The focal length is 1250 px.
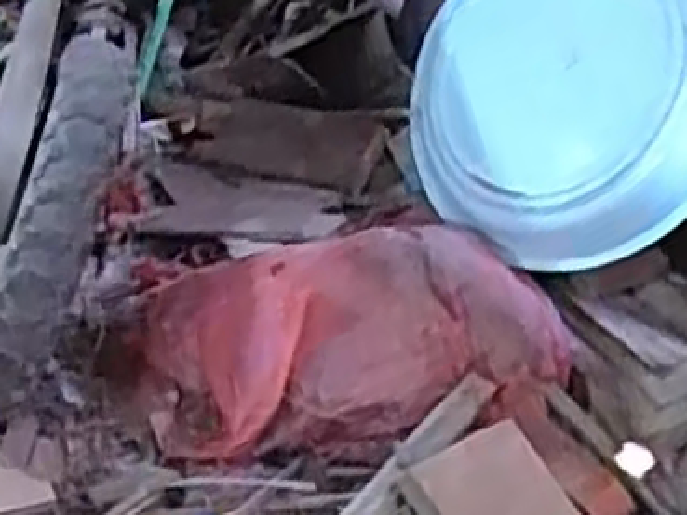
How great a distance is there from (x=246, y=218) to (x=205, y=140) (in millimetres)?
329

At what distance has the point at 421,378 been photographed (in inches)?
45.70

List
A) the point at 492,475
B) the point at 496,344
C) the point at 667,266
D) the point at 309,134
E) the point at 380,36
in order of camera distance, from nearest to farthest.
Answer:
the point at 492,475 < the point at 496,344 < the point at 667,266 < the point at 309,134 < the point at 380,36

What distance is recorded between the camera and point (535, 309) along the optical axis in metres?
1.22

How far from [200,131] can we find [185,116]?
2.8 cm

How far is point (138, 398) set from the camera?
1.17 meters

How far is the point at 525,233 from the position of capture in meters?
1.28

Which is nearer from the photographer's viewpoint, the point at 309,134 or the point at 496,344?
the point at 496,344

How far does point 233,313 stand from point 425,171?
37.6 centimetres

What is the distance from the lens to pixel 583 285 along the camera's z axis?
1.34 meters

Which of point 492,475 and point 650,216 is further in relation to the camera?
point 650,216

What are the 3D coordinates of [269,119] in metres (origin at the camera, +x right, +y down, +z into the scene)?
(-0.091, -0.169, 1.533)

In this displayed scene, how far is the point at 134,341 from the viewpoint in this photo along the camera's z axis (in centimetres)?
126.2

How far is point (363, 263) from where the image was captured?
3.831 ft

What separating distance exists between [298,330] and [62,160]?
0.857 feet

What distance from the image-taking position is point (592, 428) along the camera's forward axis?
1.21m

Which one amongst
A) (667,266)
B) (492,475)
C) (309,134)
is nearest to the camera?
(492,475)

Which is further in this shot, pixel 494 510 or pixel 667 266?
pixel 667 266

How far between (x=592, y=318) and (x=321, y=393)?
316 millimetres

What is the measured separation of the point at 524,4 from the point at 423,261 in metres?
0.32

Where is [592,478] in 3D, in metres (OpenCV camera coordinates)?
(0.199, 0.179, 1.072)

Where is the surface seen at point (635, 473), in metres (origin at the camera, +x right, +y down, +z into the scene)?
(0.252, 0.188, 1.162)

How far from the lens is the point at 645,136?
120.0cm
